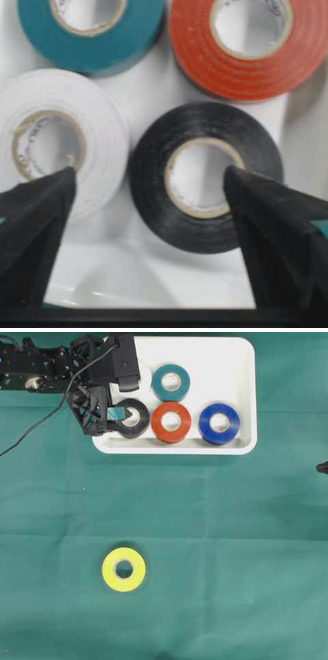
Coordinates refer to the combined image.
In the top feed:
Operator: Let me know the depth of the point at x=141, y=97. Give it in centimeters.
Robot: Around 21.9 centimetres.
Operator: Camera-to-white tape located at x=50, y=140 range? Give it in centimeters.
Robot: Around 21.9 centimetres.
Operator: Next, the distance between the point at x=141, y=97 and the black tape located at x=205, y=176. Give it in centimeters.
Robot: Around 5.1 centimetres.
Operator: Looking at this photo, what's the depth of the black tape located at x=205, y=176? Give it in centimeters.
Robot: Around 21.8 centimetres.
Operator: what's the real distance the point at x=32, y=117 to the white tape located at x=50, y=140
Give it in centimeters.
Robot: Around 1.8 centimetres.
Operator: What's the depth of the point at x=32, y=117 in this frame? Give it in centimeters.
Robot: Around 20.6 centimetres.
Operator: Measure how far the point at x=282, y=121 and the point at x=213, y=120 are from each other. Give it in centimeters.
Robot: Around 4.0 centimetres.
